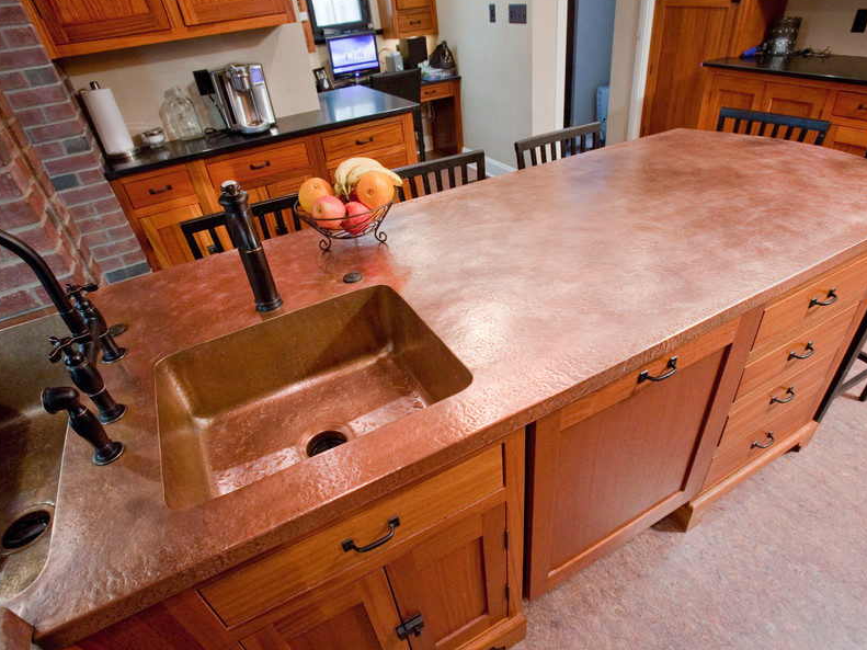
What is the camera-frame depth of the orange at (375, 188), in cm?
126.8
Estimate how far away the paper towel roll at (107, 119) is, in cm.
243.0
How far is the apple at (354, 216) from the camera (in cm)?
127.1
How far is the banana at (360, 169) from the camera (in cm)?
130.5
